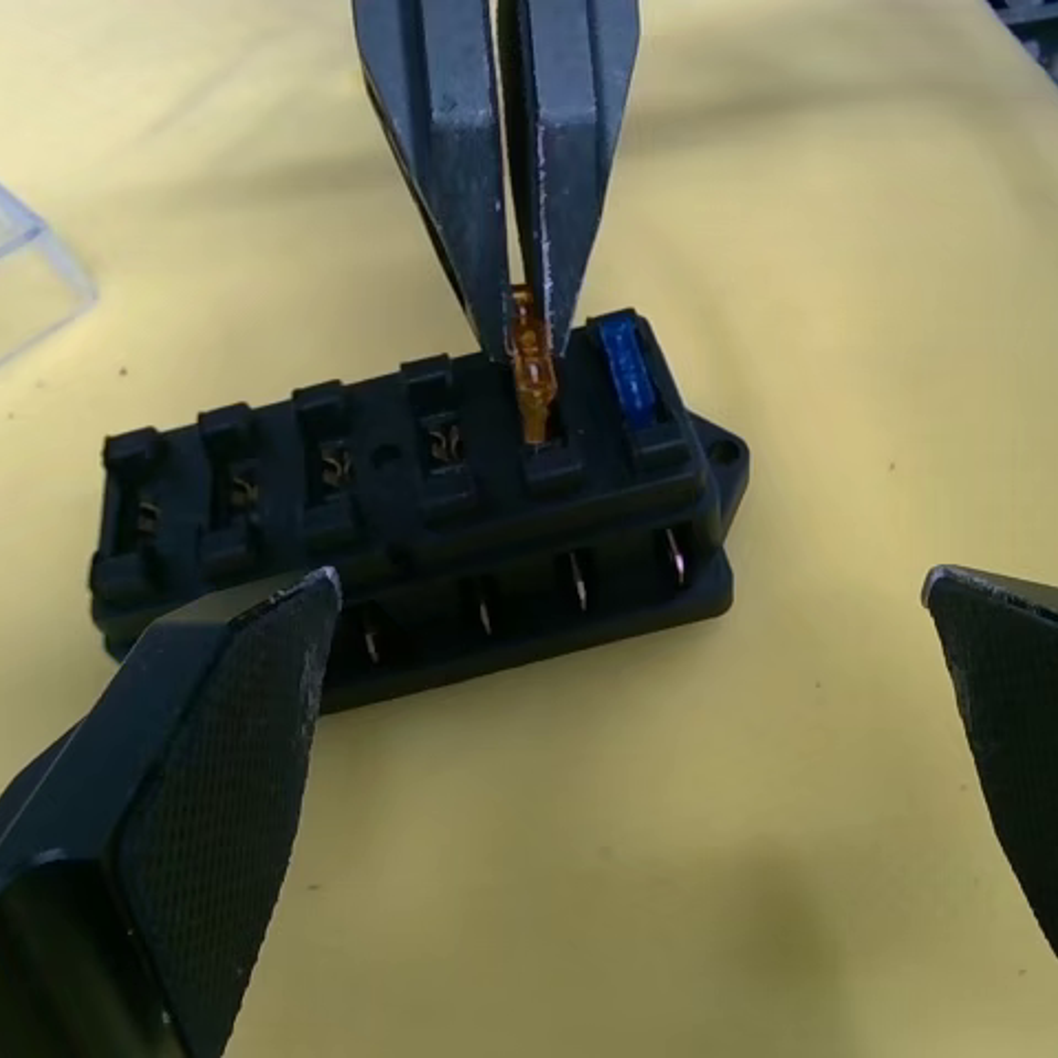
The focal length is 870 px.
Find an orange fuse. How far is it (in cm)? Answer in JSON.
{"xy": [532, 371], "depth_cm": 12.3}
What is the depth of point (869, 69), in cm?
21.1
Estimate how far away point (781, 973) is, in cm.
10.6
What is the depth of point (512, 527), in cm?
12.4
